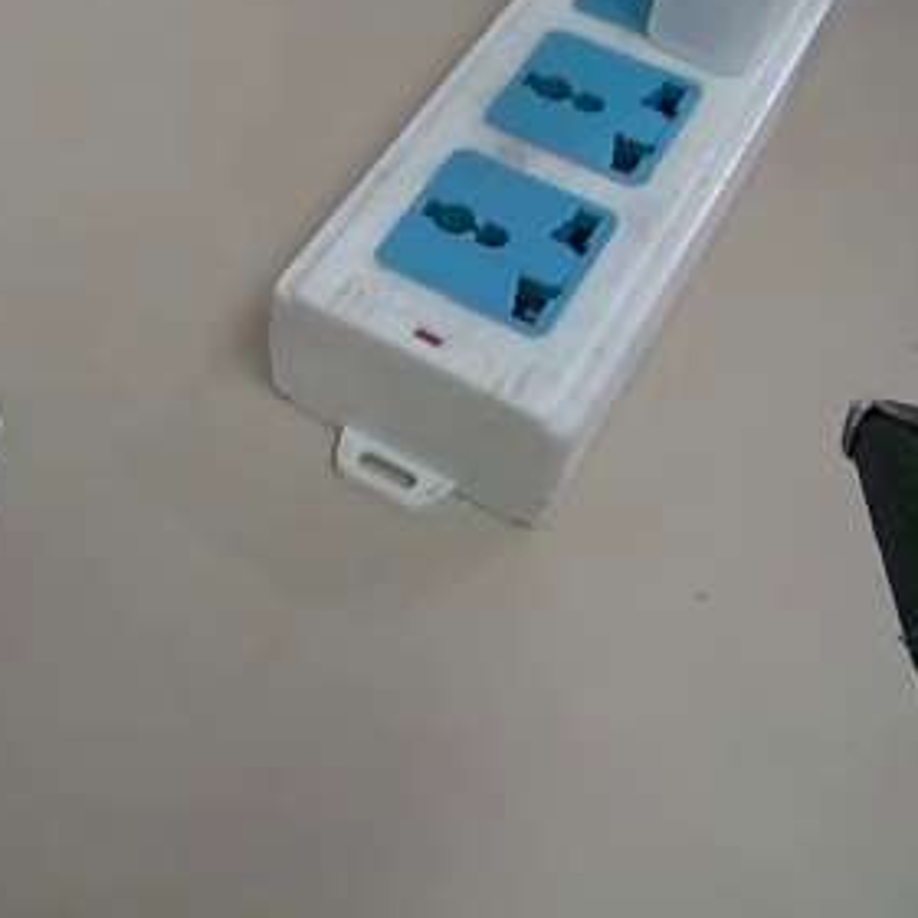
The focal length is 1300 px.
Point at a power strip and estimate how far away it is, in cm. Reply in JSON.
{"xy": [467, 322], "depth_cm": 22.1}
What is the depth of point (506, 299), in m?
0.223
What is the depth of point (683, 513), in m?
0.238
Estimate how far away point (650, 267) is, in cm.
23.0
